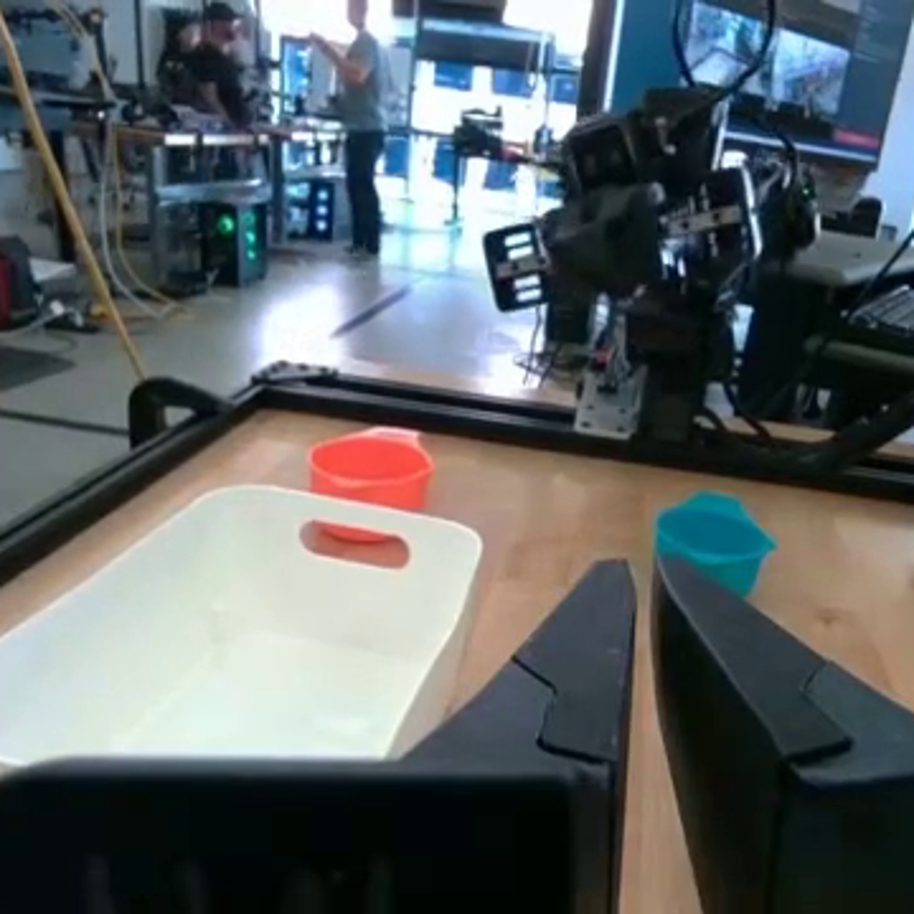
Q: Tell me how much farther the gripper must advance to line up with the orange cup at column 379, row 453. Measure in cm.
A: about 37.8 centimeters
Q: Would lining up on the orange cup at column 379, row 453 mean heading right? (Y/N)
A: N
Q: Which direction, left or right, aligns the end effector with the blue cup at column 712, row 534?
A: right
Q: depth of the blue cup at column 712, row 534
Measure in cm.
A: about 53.2 centimeters
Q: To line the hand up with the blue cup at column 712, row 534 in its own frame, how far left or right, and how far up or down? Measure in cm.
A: 8.5 centimeters right, 16.9 centimeters down
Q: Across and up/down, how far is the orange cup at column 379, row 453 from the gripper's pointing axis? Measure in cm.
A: 12.4 centimeters left, 11.0 centimeters down
